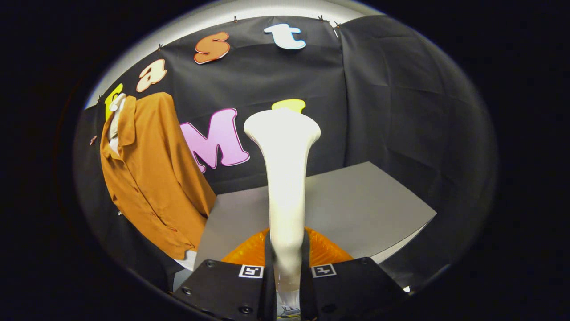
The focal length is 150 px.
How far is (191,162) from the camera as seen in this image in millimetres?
287

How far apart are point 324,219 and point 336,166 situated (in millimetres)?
692

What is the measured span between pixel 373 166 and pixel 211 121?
2.338ft

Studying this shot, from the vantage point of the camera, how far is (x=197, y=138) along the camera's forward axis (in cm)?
60.8

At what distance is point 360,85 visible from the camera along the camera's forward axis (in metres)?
0.615

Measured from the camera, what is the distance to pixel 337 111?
744mm

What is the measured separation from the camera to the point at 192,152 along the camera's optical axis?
0.629 m

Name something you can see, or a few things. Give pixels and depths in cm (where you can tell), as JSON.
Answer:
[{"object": "brown shirt", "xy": [151, 178]}, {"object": "grey table", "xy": [356, 200], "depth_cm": 31.1}, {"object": "white garment steamer", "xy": [285, 178], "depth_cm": 12.1}]

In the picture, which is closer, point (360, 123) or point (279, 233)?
point (279, 233)

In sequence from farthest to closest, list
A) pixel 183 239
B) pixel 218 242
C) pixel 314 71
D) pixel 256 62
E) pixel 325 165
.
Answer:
pixel 325 165
pixel 314 71
pixel 256 62
pixel 183 239
pixel 218 242

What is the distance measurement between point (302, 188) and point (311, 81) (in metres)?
0.738

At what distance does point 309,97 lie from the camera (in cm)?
67.1

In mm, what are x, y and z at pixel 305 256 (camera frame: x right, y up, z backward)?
(12, -73, -84)

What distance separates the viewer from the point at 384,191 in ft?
1.022

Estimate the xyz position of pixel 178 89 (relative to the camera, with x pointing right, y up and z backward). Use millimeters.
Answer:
(-535, 431, -452)

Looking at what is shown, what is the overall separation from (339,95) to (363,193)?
2.177 feet

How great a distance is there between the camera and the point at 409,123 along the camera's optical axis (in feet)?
1.571

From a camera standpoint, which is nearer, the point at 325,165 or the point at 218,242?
the point at 218,242
